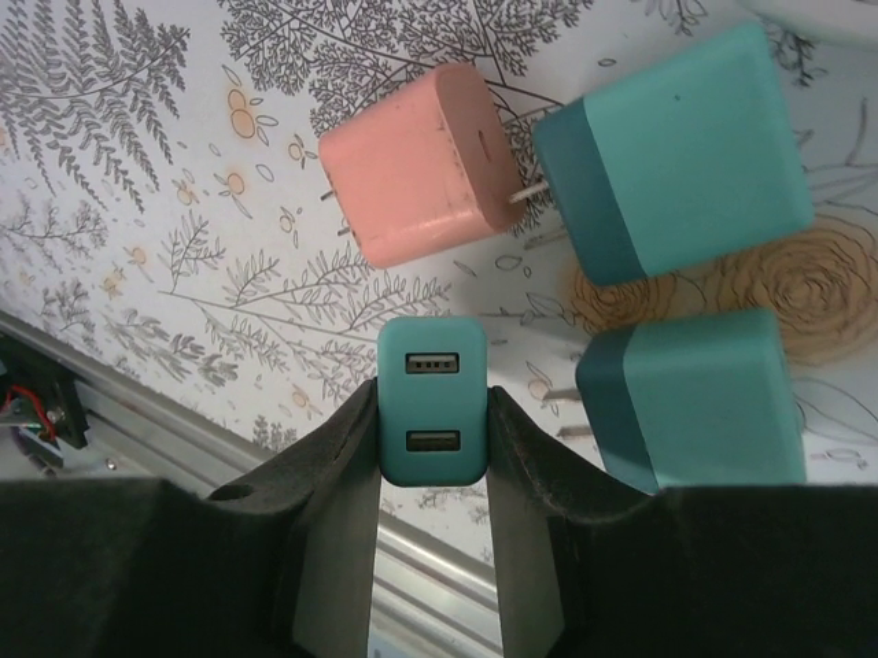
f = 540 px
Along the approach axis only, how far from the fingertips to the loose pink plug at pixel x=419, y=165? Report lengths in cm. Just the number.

3.3

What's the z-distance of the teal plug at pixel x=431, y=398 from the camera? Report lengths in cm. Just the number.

12.8

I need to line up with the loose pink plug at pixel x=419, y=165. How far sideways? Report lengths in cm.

left: 0.4

